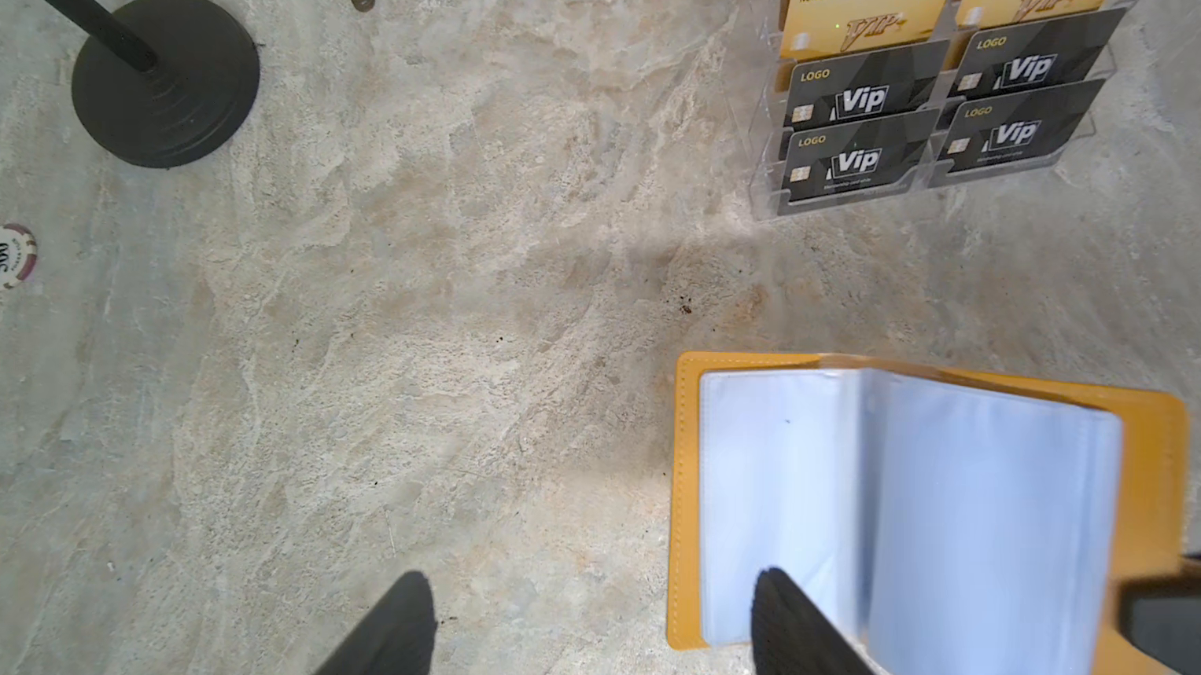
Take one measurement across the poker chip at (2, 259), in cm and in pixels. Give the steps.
True size: about 3.9 cm
Edge pixels: (2, 225), (2, 291)
Size in pixels = 291 - 225 = 66 px
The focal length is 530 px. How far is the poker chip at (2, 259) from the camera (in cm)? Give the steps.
Distance = focal length * true size / size in pixels = 530 * 3.9 / 66 = 31.3 cm
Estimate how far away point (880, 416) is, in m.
0.17
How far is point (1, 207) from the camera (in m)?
0.33
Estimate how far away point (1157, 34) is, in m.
0.35
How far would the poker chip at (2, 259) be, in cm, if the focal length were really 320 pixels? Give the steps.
Distance = focal length * true size / size in pixels = 320 * 3.9 / 66 = 18.9 cm
